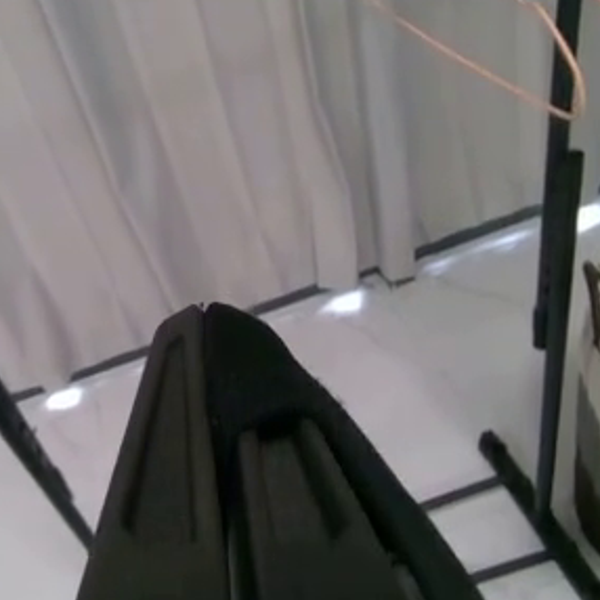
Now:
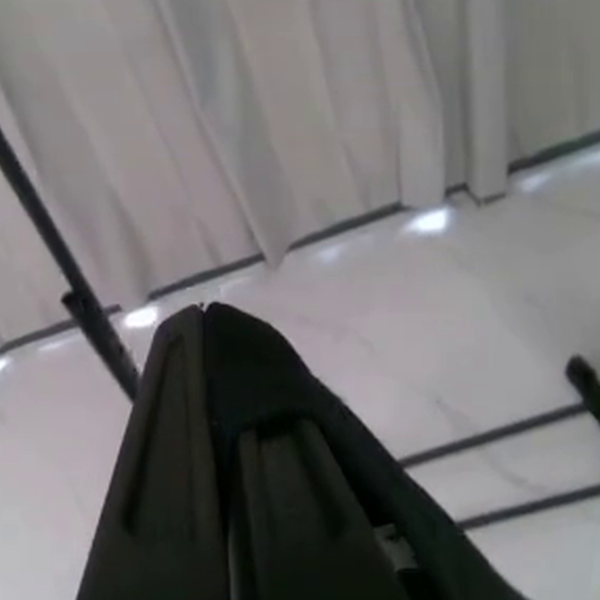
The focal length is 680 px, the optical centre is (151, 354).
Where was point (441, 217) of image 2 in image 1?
[356, 298]
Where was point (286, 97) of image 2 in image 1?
[203, 183]
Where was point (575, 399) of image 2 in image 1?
[490, 473]
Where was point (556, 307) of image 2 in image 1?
[467, 384]
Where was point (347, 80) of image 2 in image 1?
[260, 168]
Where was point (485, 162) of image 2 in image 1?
[394, 247]
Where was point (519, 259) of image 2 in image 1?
[430, 338]
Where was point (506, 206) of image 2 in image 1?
[416, 289]
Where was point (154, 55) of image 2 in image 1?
[73, 140]
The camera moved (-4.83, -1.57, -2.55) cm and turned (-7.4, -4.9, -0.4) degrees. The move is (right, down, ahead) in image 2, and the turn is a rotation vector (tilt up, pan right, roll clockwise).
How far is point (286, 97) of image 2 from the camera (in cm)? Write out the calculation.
In image 1: (203, 183)
Lens distortion: small
Corrected for the turn = (203, 183) rotated by (7.4, 4.9, 0.4) degrees = (267, 84)
Disparity in x = 267 − 286 = -19 px
Pixels from centre = 267 − 151 = 116 px
Depth = (focal length × move right − pixels from centre × move ahead) / disparity = (680 × (-4.83) − 116 × (-2.55)) / (-19) = (-3284.4 − (-295.8)) / (-19) = -2988.6 / (-19) = 157.3 cm
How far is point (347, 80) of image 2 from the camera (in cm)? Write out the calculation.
In image 1: (260, 168)
Lens distortion: small
Corrected for the turn = (260, 168) rotated by (7.4, 4.9, 0.4) degrees = (329, 66)
Disparity in x = 329 − 347 = -18 px
Pixels from centre = 329 − 151 = 178 px
Depth = (focal length × move right − pixels from centre × move ahead) / disparity = (680 × (-4.83) − 178 × (-2.55)) / (-18) = (-3284.4 − (-453.9)) / (-18) = -2830.5 / (-18) = 157.2 cm
